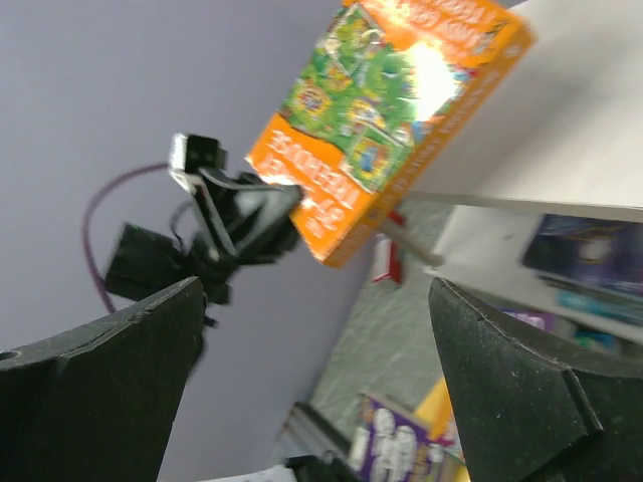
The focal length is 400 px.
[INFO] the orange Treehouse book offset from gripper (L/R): Right: 49 millimetres
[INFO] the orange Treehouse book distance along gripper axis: 167 millimetres
